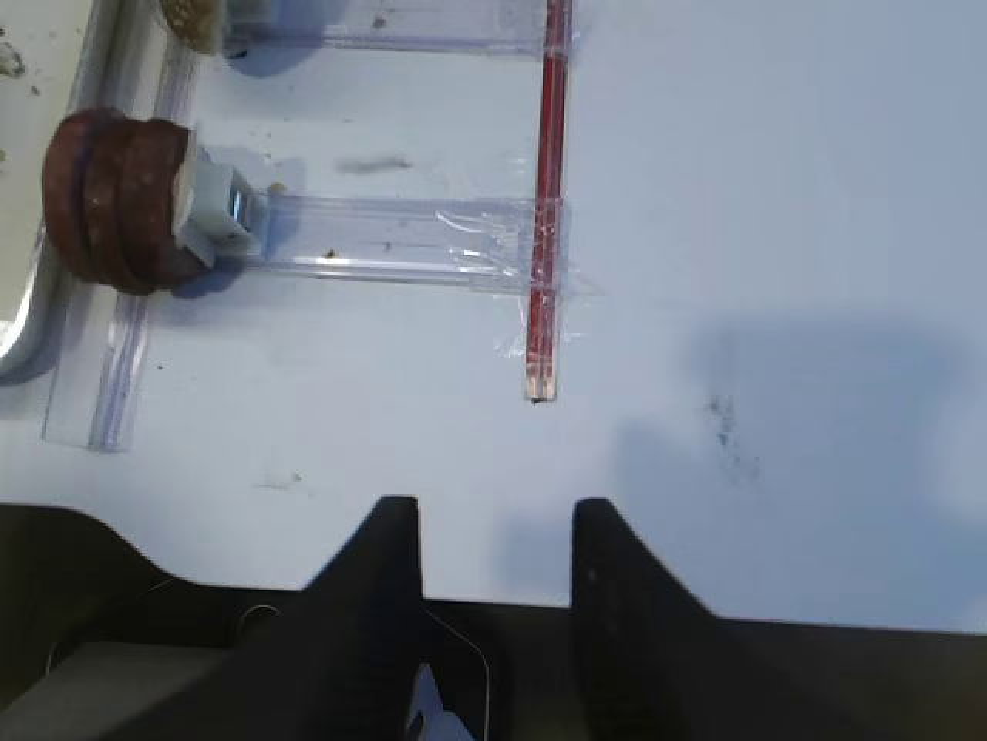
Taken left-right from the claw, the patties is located 5.1 inches left.
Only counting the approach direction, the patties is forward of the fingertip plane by 6.3 inches.
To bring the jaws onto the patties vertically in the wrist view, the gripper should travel 1.1 inches up.
